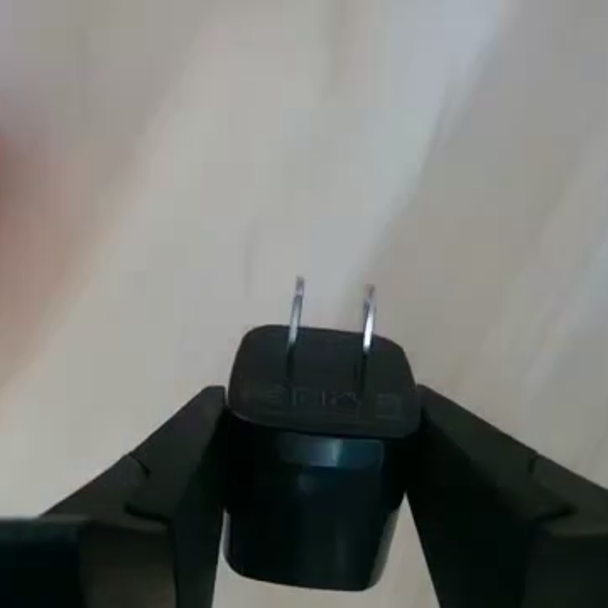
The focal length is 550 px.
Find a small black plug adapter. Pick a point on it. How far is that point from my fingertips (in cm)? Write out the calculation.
Where the fingertips would meet: pixel (310, 405), depth: about 11.0 cm
Small black plug adapter: pixel (318, 492), depth: about 8.5 cm
Ahead = object depth - fingertip depth = 8.5 - 11.0 = -2.5 cm
Right of the fingertips: about -0.1 cm
Down from the fingertips: about 0.9 cm
Straight-line distance = sqrt(ahead^2 + right^2 + down^2) = sqrt((-2.5)^2 + (-0.1)^2 + 0.9^2) = 2.7 cm
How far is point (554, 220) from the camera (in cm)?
18.2
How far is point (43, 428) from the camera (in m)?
0.199
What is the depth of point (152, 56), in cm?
20.5
